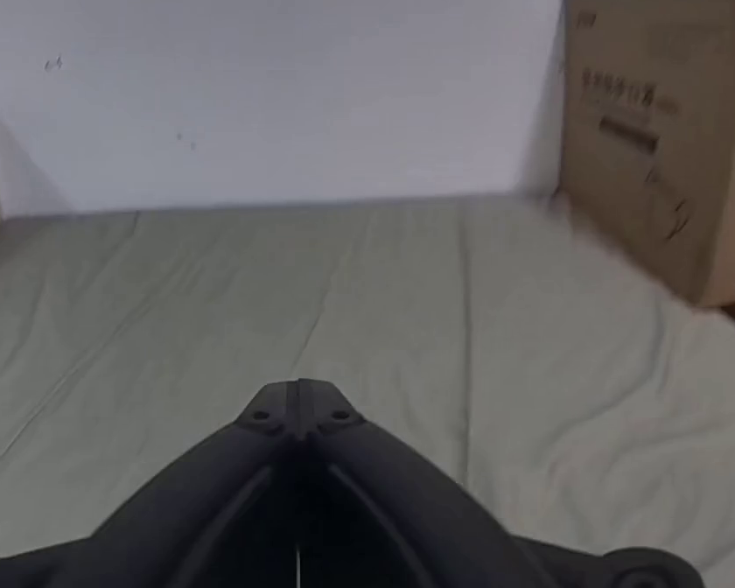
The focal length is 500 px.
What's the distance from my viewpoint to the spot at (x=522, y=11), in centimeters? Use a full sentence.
Measured from the camera, the spot at (x=522, y=11) is 98.9 cm away.
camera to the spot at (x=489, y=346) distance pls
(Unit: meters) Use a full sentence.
The depth of the spot at (x=489, y=346) is 0.654 m.
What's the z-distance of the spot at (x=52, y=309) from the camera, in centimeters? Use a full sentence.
The spot at (x=52, y=309) lies at roughly 70.8 cm from the camera.
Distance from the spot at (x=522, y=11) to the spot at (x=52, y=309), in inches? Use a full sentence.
The distance from the spot at (x=52, y=309) to the spot at (x=522, y=11) is 45.3 in.
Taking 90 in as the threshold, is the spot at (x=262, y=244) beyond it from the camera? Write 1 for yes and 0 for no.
0
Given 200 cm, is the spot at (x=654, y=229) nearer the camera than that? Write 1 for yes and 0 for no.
1
